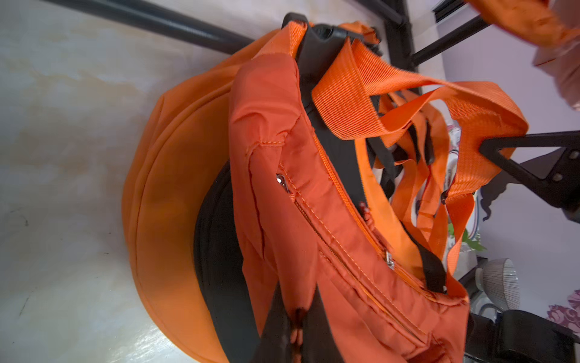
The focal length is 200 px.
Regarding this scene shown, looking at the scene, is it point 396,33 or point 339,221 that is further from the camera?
point 396,33

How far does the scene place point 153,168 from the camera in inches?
5.14

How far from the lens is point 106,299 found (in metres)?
0.14

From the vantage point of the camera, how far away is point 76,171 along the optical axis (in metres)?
0.14

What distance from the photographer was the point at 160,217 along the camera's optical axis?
0.439ft

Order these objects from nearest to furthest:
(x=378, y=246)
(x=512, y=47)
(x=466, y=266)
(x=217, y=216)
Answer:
1. (x=217, y=216)
2. (x=378, y=246)
3. (x=466, y=266)
4. (x=512, y=47)

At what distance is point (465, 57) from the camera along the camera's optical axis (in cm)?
63.5

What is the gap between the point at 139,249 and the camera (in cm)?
12.8

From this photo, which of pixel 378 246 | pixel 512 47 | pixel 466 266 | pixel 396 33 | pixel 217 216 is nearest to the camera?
pixel 217 216

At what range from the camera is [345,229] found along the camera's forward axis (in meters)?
0.15

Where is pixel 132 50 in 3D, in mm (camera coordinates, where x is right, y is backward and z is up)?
(-131, -166, 95)

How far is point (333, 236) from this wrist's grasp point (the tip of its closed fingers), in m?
0.06

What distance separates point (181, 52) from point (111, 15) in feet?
0.17

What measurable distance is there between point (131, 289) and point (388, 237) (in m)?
0.24

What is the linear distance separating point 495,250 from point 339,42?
776mm

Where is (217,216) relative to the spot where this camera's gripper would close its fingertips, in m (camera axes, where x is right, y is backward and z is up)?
(-0.051, -0.042, 0.024)

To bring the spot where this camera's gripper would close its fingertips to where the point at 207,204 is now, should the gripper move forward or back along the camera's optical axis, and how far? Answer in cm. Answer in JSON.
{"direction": "forward", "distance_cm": 4.4}

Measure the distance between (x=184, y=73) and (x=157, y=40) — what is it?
0.101 feet

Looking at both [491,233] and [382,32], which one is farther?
[491,233]

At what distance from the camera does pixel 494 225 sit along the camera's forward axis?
59.0 cm

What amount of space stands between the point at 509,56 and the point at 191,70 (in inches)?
31.99

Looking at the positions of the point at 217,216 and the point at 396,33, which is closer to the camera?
the point at 217,216

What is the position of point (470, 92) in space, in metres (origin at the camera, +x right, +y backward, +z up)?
(0.187, -0.213, 0.080)

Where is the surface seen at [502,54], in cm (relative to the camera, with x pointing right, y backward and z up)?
(59.1, -56.8, 31.3)

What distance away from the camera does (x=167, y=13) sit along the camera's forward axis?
6.22 inches

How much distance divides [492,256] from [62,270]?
888 millimetres

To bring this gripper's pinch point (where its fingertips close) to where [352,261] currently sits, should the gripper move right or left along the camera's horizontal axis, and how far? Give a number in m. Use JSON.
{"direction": "right", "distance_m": 0.043}
